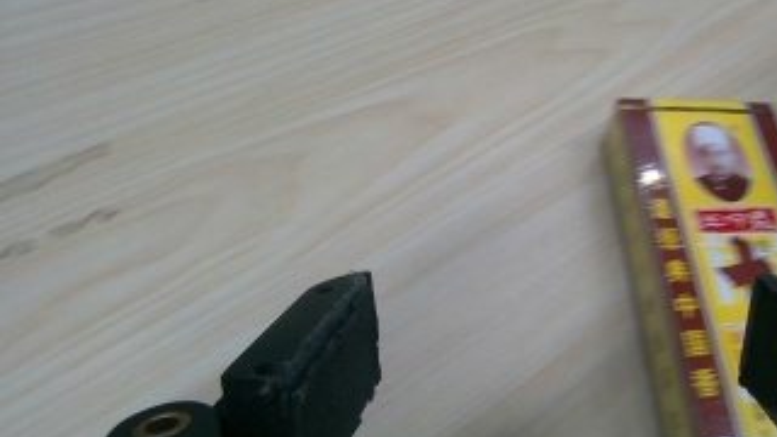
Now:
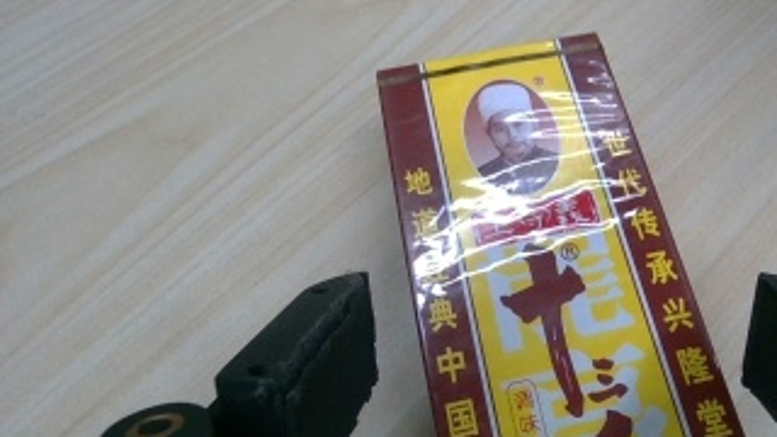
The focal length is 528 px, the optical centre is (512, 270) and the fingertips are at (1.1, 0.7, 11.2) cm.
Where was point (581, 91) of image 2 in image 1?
[766, 140]
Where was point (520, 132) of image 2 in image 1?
[723, 160]
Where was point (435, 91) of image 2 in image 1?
[661, 120]
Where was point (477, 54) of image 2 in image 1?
[690, 101]
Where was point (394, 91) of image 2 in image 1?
[628, 114]
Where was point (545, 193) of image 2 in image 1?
[743, 204]
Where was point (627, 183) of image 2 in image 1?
out of view
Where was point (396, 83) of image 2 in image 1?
[630, 110]
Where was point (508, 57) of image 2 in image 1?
[712, 107]
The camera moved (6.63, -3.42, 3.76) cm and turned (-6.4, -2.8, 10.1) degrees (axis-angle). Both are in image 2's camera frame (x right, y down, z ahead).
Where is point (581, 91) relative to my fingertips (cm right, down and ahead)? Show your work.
Match in image 1: (766, 140)
Lens distortion: small
Without the rotation = (766, 140) rotated by (6.4, 2.8, -10.1) degrees = (775, 23)
Shift in x = 775 - 581 = 194 px
Pixels from centre = 775 - 512 = 263 px
Depth = (focal length * move right - pixels from centre * move ahead) / shift = (528 * 6.63 - 263 * 3.76) / 194 = (3500.64 - 988.88) / 194 = 2511.76 / 194 = 12.9 cm
Right of the camera = (x - centre x) * depth / focal length = (581 - 512) * 12.9 / 528 = 1.7 cm
Down from the camera = (y - centre y) * depth / focal length = (91 - 270) * 12.9 / 528 = -4.4 cm
From the fingertips = (right, down, depth) - fingertips = (1.7, -4.4, 12.9) - (1.1, 0.7, 11.2) = (0.6, -5.1, 1.7) cm
Between the fingers? no
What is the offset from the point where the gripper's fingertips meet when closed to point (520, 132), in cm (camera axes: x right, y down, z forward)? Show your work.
Match in image 1: (723, 160)
Lens distortion: small
Without the rotation = (723, 160) rotated by (6.4, 2.8, -10.1) degrees = (732, 54)
Shift in x = 732 - 520 = 212 px
Pixels from centre = 732 - 512 = 220 px
Depth = (focal length * move right - pixels from centre * move ahead) / shift = (528 * 6.63 - 220 * 3.76) / 212 = (3500.64 - 827.2) / 212 = 2673.44 / 212 = 12.6 cm
Right of the camera = (x - centre x) * depth / focal length = (520 - 512) * 12.6 / 528 = 0.2 cm
Down from the camera = (y - centre y) * depth / focal length = (132 - 270) * 12.6 / 528 = -3.3 cm
From the fingertips = (right, down, depth) - fingertips = (0.2, -3.3, 12.6) - (1.1, 0.7, 11.2) = (-0.9, -4.0, 1.4) cm
Between the fingers? no
